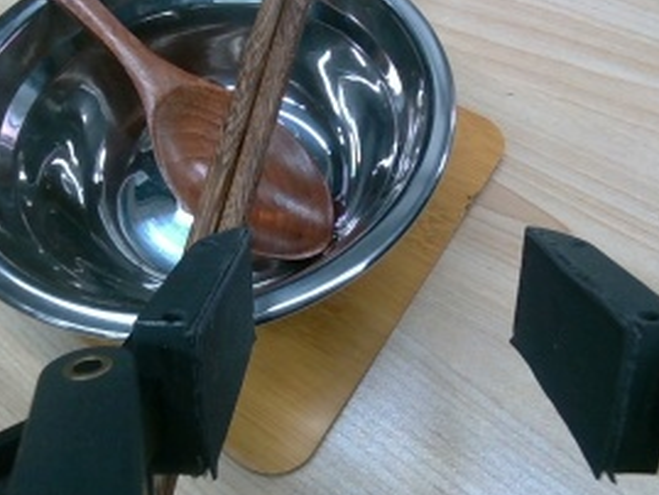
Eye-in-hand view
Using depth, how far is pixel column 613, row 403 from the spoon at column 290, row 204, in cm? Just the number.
10.6
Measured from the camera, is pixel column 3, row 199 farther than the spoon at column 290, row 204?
no
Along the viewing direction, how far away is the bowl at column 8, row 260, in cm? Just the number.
11.9
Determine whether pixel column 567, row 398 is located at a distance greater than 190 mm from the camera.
no
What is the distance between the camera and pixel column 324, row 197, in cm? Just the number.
16.5
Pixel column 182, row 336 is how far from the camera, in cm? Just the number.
6.8
